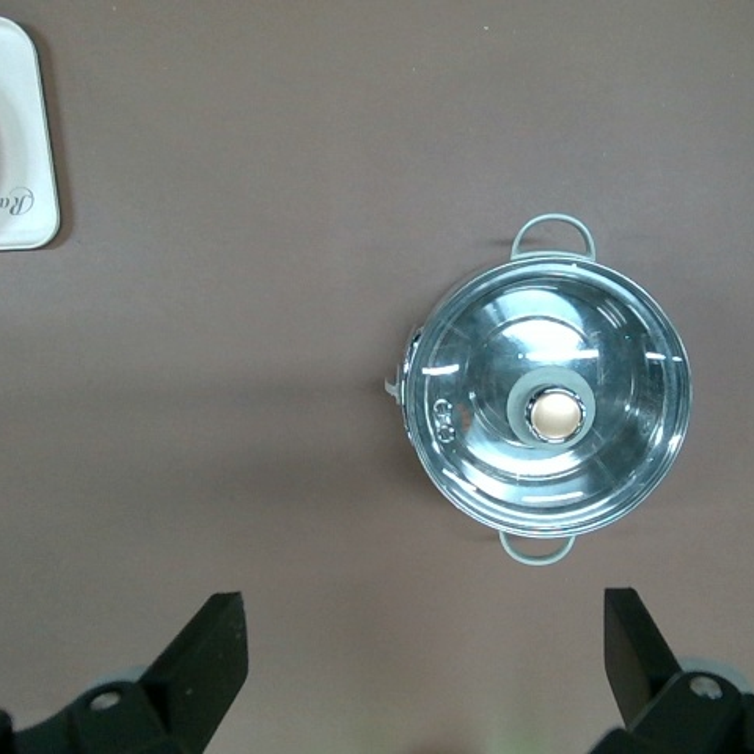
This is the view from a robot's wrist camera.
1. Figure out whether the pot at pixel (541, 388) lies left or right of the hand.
right
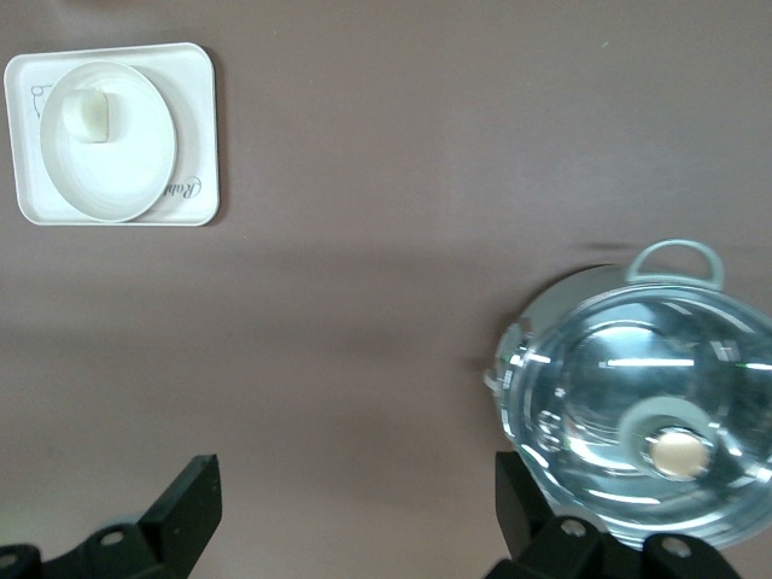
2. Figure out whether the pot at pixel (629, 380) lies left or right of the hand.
right
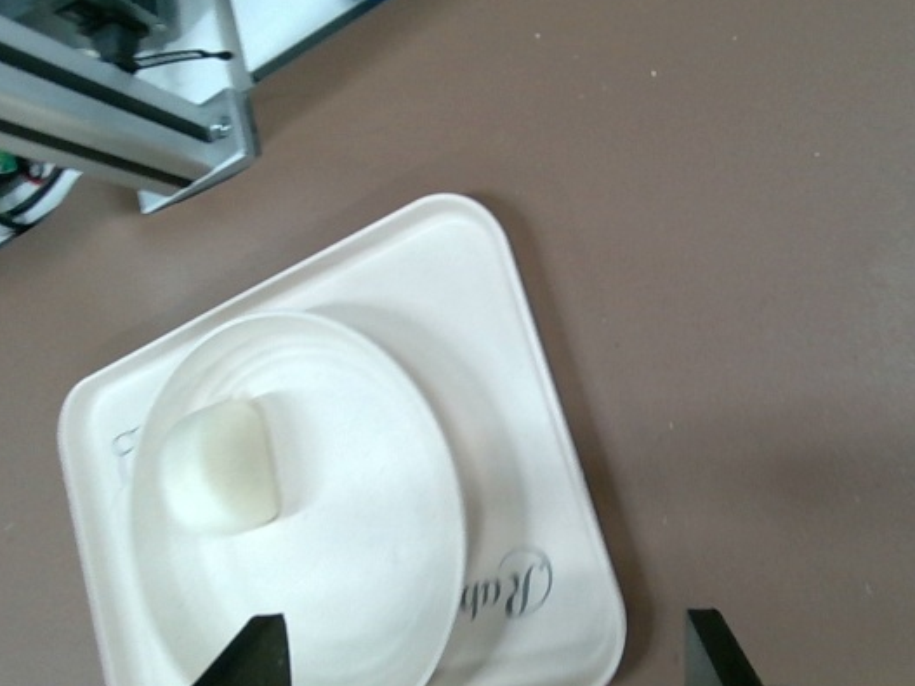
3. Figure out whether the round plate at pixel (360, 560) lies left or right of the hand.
left
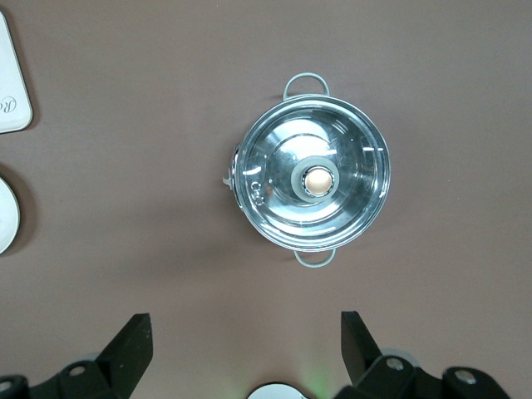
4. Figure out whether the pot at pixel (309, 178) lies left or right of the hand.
right
